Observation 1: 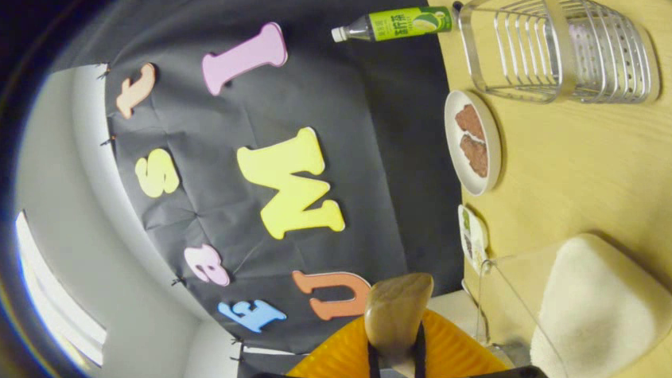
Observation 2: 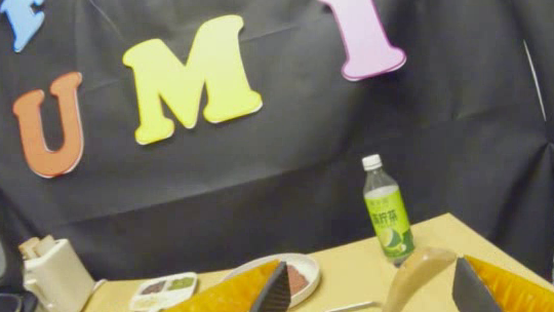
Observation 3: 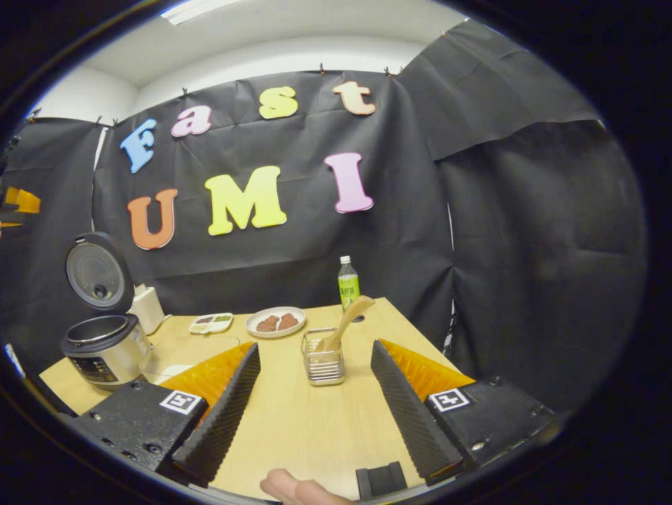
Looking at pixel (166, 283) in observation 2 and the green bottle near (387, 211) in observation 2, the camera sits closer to the green bottle near (387, 211) in observation 2.
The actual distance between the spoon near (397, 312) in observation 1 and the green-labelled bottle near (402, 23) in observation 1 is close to 41.6 centimeters.
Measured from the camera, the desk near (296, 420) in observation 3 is 25.8 centimeters away.
